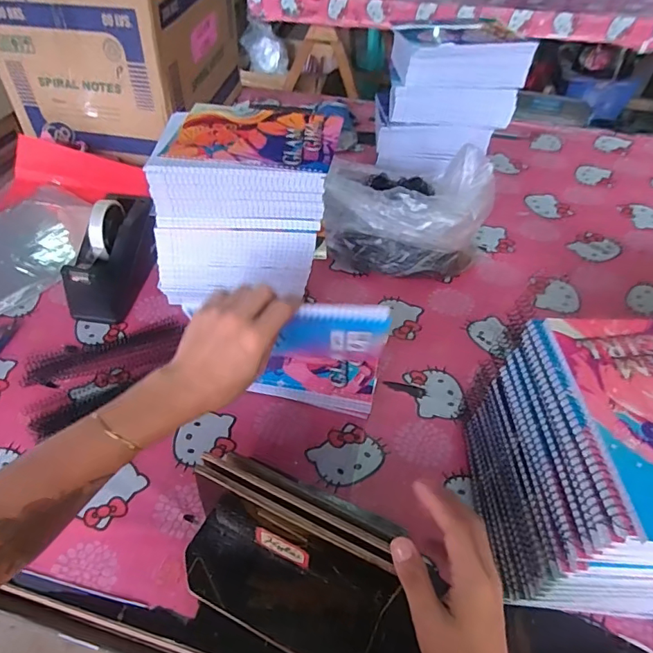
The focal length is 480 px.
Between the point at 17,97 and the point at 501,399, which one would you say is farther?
the point at 17,97

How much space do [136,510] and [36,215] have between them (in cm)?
68.0

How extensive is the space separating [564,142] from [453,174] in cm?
52.3

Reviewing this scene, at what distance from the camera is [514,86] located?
0.897m

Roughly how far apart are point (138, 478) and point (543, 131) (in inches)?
46.52

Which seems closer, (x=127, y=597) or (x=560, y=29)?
(x=127, y=597)

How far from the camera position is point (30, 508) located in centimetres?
31.9

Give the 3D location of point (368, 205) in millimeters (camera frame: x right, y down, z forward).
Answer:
(59, -173, 729)

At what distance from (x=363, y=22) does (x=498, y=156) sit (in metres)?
1.319

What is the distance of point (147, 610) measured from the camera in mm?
418

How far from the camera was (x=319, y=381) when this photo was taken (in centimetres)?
60.3

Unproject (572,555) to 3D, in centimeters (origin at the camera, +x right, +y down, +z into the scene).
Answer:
(18.1, 17.1, 35.5)

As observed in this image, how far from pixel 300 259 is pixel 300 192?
8.7cm

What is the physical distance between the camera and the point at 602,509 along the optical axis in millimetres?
332

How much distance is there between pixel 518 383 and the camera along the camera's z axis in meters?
0.459

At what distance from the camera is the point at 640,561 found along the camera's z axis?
33.9 centimetres

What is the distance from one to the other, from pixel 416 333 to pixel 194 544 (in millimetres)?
422

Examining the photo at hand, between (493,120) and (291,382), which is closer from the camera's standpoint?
(291,382)

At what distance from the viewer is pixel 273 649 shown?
40.5 cm

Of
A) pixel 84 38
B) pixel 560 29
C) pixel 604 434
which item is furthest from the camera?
pixel 560 29

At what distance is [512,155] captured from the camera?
1.115m

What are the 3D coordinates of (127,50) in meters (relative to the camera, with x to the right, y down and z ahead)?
(-0.351, -0.477, 0.859)

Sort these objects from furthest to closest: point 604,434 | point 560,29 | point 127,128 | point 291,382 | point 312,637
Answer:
point 560,29
point 127,128
point 291,382
point 312,637
point 604,434
